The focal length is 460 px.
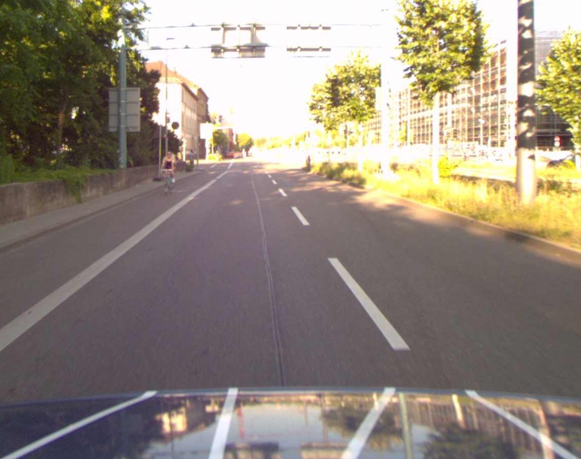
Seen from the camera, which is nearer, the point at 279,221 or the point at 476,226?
the point at 476,226

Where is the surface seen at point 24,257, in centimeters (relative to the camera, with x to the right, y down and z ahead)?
(-436, 47, 720)

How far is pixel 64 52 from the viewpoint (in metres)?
14.3

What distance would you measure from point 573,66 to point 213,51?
18.4 m

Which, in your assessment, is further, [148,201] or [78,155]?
[78,155]

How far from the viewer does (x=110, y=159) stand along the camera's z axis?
19.1 meters

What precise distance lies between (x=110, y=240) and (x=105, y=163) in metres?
12.2

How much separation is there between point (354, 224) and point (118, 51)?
43.7 feet

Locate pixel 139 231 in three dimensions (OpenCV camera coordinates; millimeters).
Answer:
(-3239, 32, 9572)

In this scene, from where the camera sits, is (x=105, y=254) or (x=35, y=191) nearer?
(x=105, y=254)

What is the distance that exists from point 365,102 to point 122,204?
1469 centimetres

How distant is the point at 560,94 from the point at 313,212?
1976cm

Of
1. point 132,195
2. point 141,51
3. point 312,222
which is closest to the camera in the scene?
point 312,222

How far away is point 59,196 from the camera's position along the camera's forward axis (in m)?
11.2

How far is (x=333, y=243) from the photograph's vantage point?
8458 mm

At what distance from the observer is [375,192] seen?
1606 centimetres

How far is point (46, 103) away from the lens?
602 inches

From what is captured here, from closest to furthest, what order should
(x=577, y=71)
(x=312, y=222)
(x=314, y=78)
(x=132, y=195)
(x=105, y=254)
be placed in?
(x=105, y=254), (x=312, y=222), (x=132, y=195), (x=577, y=71), (x=314, y=78)

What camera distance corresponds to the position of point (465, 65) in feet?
46.7

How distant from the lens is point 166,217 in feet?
37.3

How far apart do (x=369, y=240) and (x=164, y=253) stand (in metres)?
3.67

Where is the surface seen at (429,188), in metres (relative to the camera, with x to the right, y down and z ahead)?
(3.85, -1.24, 13.83)

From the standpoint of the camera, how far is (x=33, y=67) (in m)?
11.3
